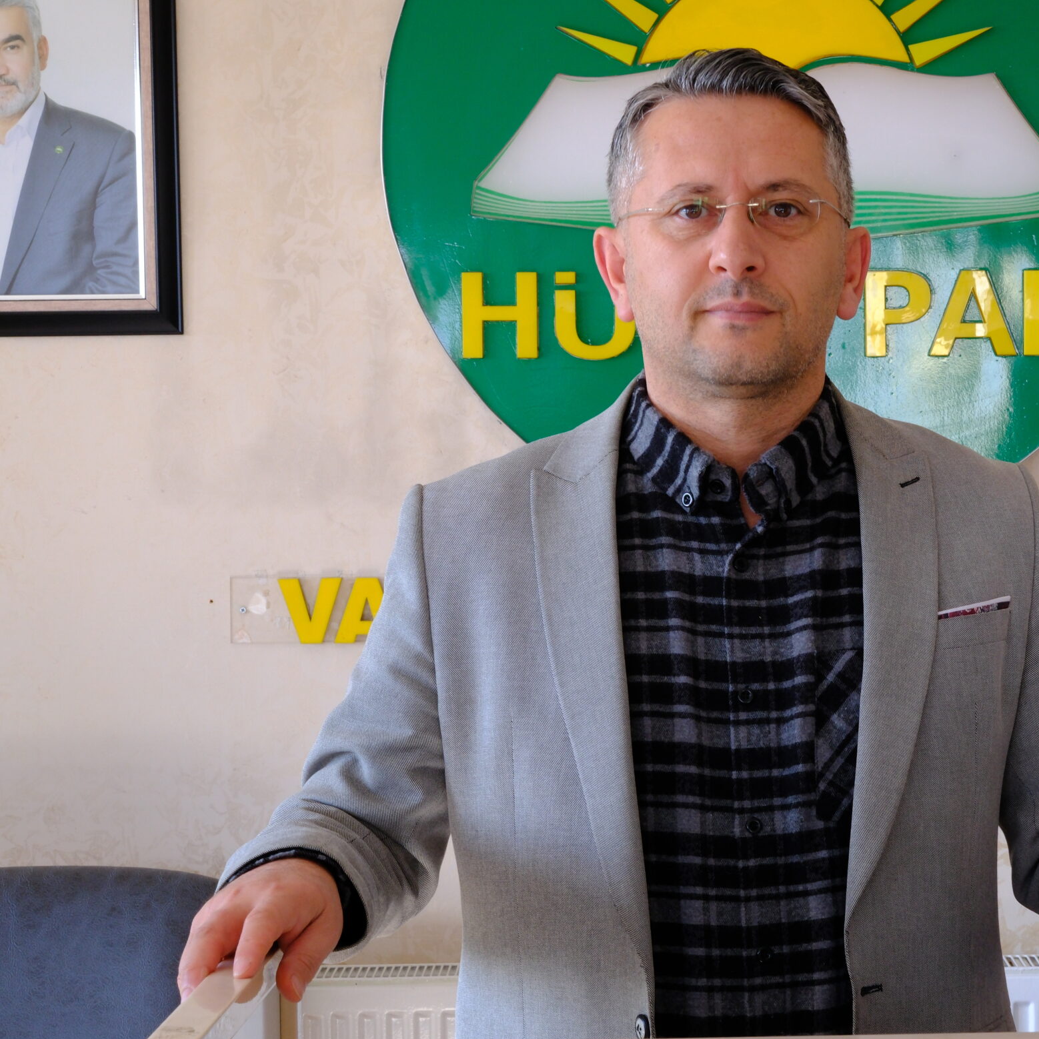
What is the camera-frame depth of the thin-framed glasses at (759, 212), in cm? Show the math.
Edges: (623, 215), (839, 212)
Physical size across the line of sight ~ 15.0 cm
Size in the image = sqrt((839 - 623)**2 + (215 - 212)**2) = 216 px
Focal length ~ 3030 px
Distance from the camera = focal length * physical size / size in the image = 3030 * 15.0 / 216 = 210.4 cm
